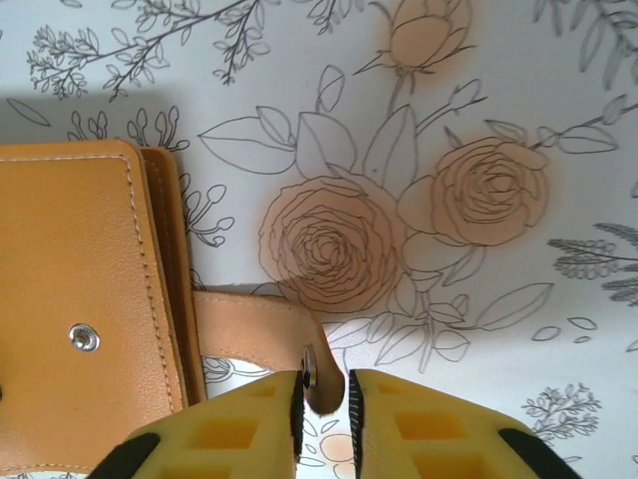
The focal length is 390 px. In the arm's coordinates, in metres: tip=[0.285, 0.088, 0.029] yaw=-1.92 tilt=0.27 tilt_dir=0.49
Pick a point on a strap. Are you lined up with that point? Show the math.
Strap: at (249, 324)
Spot straight below the gripper: (329, 379)
Error right in the image ≈ -0.025 m
Error up in the image ≈ 0.008 m
Image right, in the arm's axes = (cos(yaw), sin(yaw)) = (cos(-1.92), sin(-1.92)) = (-0.342, -0.940)
Image up, in the arm's axes = (-sin(yaw), cos(yaw)) = (0.940, -0.342)
Move = error right × image right + error up × image up = -0.025 × (-0.342, -0.940) + 0.008 × (0.940, -0.342) = (0.016, 0.021) m
Target = tip + move = (0.285, 0.088) + (0.016, 0.021) = (0.301, 0.109) m
Distance to move = √(0.016² + 0.021²) = 0.026 m
Lined up (within 0.02 m)? 0.026 ≥ 0.02, so no
